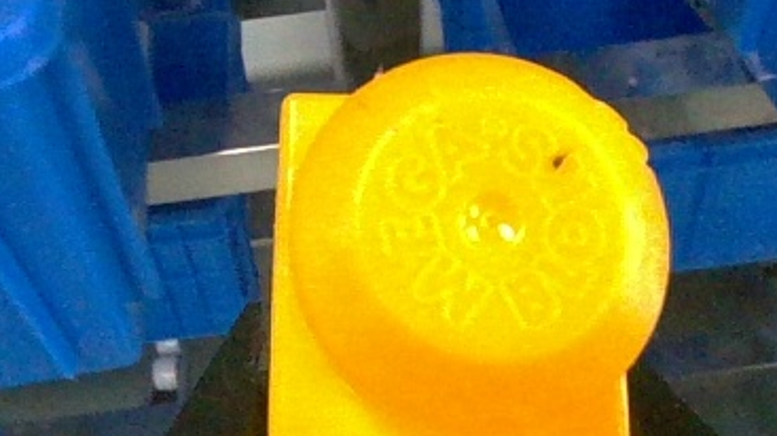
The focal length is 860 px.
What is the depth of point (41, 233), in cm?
26.7
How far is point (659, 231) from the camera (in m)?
0.070
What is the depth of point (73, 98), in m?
0.256
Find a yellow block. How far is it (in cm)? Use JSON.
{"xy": [473, 233], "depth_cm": 6.5}
